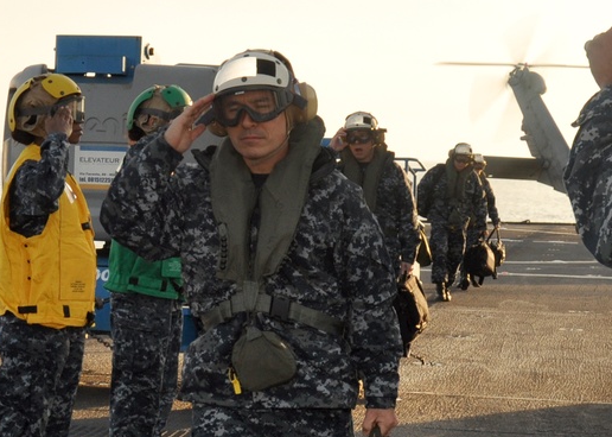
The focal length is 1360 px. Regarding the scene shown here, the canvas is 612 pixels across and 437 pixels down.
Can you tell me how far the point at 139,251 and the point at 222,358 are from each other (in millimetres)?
546

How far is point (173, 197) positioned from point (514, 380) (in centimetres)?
756

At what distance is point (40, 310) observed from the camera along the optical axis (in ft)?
18.9

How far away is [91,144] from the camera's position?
11.6 m

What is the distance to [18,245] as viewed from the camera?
5.92m

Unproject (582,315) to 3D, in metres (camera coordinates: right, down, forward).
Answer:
(3.55, 1.24, 17.48)

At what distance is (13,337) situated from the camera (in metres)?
5.80

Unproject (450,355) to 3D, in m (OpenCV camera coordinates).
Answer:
(1.42, 1.35, 13.42)

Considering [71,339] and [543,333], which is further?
[543,333]

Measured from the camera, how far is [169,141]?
4.62 meters

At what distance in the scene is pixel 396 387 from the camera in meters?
4.57

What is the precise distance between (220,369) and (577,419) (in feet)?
19.4

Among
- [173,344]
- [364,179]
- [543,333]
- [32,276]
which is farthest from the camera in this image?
[543,333]

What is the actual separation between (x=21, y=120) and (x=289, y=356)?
2.25 meters

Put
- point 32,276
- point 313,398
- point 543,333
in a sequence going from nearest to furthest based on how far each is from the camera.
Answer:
point 313,398 → point 32,276 → point 543,333

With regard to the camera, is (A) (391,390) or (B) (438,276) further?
(B) (438,276)

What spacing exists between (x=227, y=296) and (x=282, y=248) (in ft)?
0.86

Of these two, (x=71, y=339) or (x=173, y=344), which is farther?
(x=173, y=344)

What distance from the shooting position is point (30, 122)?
596 cm

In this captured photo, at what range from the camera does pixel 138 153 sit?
184 inches

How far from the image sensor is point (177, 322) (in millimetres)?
7179

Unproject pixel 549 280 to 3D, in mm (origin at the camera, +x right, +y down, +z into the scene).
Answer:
(4186, 1073, 23452)

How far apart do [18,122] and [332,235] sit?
2.07 metres
